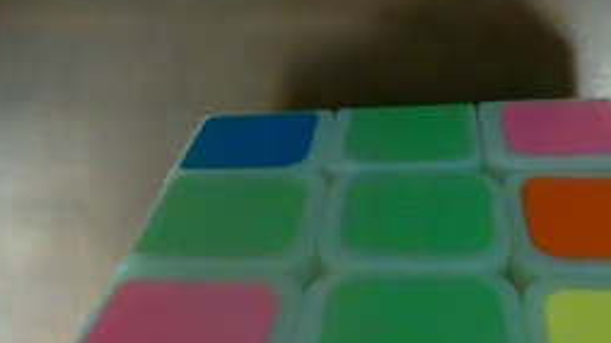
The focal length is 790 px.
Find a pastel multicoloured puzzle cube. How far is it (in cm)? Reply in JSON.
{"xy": [416, 221], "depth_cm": 8.1}
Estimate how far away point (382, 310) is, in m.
0.069
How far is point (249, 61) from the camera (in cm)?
11.6
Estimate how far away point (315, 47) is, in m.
0.115
